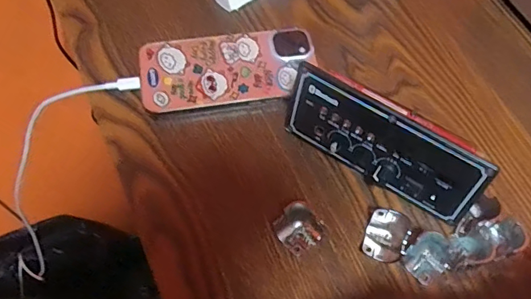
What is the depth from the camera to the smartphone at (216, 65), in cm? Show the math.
Edge pixels: (139, 81), (317, 60)
Actual span across the view ≈ 14.6 cm
Span in pixels = √((317 − 139)² + (81 − 60)²) = 179 px
Focal length ≈ 450 px
Depth = focal length × actual span / span in pixels = 450 × 14.6 / 179 = 36.7 cm
